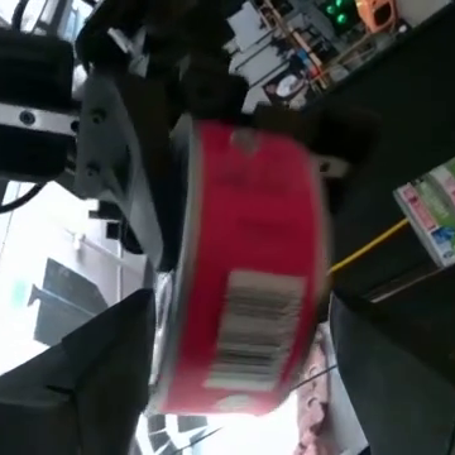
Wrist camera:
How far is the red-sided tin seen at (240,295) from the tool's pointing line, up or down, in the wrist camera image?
0.4 cm up

